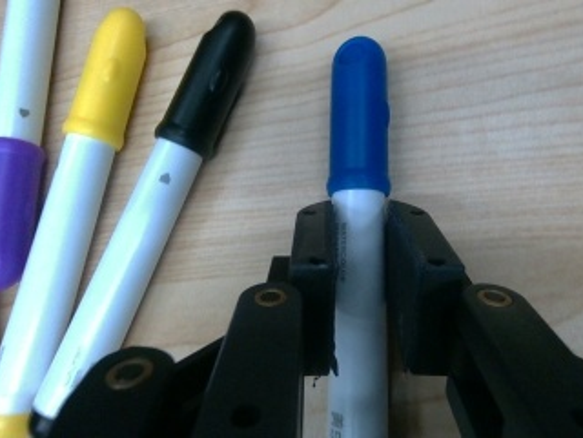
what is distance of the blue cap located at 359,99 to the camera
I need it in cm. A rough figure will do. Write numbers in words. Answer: Nine centimetres.
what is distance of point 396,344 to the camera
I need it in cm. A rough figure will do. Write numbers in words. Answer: Nine centimetres.
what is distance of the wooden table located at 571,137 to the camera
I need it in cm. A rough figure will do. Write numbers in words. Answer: Ten centimetres.
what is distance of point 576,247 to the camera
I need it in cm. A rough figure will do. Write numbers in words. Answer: Ten centimetres.
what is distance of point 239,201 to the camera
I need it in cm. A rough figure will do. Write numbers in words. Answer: Thirteen centimetres.
